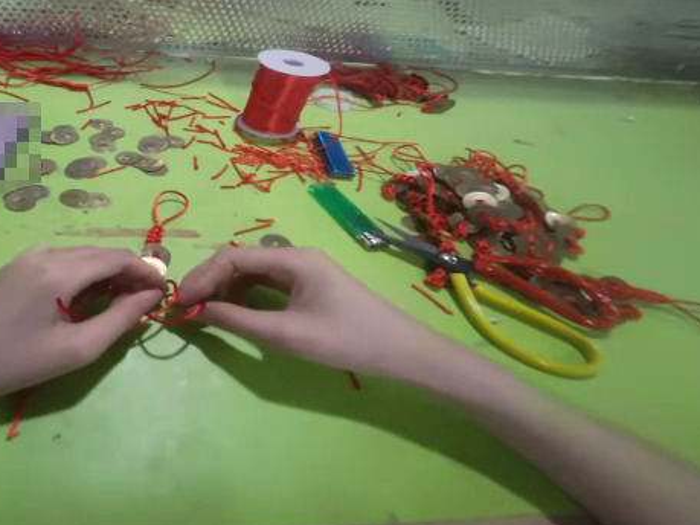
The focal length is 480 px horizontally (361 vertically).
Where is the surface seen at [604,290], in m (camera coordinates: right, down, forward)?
(0.168, 0.016, 0.458)

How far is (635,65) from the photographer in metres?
0.94

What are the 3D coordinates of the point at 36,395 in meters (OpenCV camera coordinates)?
(-0.154, 0.095, 0.240)

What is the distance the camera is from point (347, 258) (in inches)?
15.62

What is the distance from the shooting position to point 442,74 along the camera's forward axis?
28.39 inches

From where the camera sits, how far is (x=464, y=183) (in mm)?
463

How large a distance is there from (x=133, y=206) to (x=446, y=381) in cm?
23.6

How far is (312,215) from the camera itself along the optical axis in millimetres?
411

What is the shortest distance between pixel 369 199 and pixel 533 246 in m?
0.12

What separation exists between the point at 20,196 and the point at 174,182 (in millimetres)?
129

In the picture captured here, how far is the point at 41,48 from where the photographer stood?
44.2 cm

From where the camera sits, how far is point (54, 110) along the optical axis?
38.7 centimetres

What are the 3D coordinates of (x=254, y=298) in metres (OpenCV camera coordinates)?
(-0.059, 0.033, 0.332)

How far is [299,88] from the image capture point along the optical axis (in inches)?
17.09

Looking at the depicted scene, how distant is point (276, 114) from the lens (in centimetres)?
46.2
